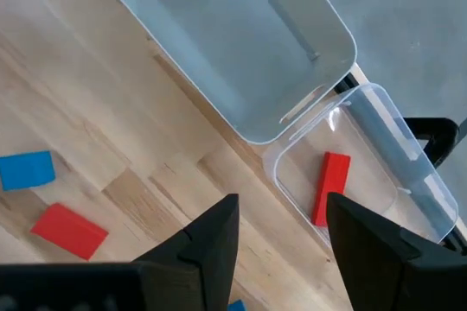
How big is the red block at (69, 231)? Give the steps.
Real size ~ 6.1 cm
Opposite edges: (42, 215), (97, 248)
Apparent size = sqrt((97 - 42)**2 + (248 - 215)**2) = 64 px
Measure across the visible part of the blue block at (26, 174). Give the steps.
Real size ~ 3.1 cm
Opposite edges: (23, 154), (29, 187)
Apparent size = sqrt((29 - 23)**2 + (187 - 154)**2) = 34 px
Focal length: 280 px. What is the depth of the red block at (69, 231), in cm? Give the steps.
Distance = focal length * real size / apparent size = 280 * 6.1 / 64 = 26.7 cm
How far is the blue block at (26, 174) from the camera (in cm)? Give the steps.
Distance = focal length * real size / apparent size = 280 * 3.1 / 34 = 25.5 cm
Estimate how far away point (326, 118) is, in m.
0.344
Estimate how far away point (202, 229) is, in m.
0.075
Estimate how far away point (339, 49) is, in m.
0.280
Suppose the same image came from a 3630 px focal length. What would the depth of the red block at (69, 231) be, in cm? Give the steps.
Distance = focal length * real size / apparent size = 3630 * 6.1 / 64 = 346.0 cm
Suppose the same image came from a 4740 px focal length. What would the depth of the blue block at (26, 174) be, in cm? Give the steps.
Distance = focal length * real size / apparent size = 4740 * 3.1 / 34 = 432.2 cm
